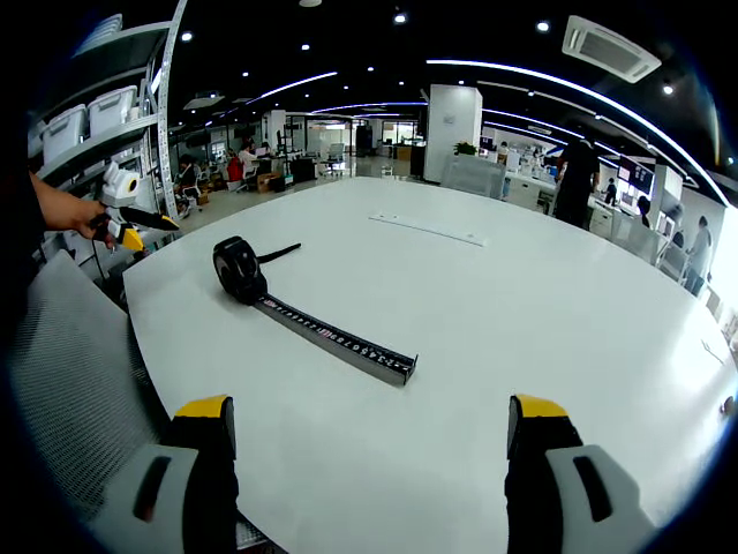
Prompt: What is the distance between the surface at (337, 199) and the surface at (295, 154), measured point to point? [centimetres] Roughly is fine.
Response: 484 cm

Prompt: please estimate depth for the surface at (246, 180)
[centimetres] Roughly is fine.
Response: 395 cm

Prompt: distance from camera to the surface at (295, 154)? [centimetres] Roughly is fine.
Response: 458 cm

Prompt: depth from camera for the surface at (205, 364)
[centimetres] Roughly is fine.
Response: 22 cm

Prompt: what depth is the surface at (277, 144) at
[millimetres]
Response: 4516 mm

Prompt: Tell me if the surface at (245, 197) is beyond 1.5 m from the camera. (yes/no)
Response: Yes

